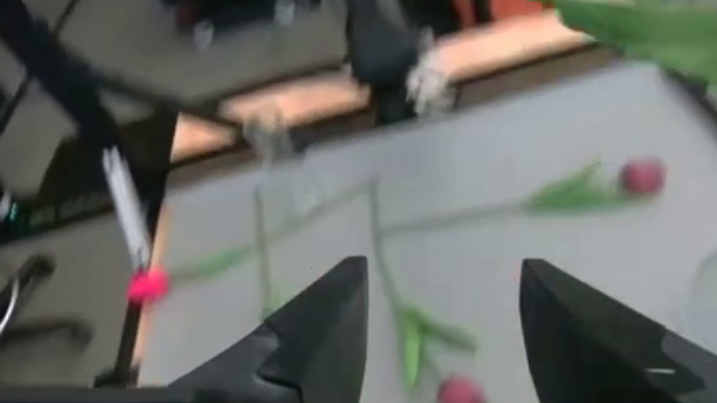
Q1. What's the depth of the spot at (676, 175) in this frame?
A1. 57.4 cm

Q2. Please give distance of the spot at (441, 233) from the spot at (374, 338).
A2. 14.2 cm

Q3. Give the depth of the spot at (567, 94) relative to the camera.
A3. 69.2 cm

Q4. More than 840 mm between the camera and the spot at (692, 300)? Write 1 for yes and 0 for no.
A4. 0

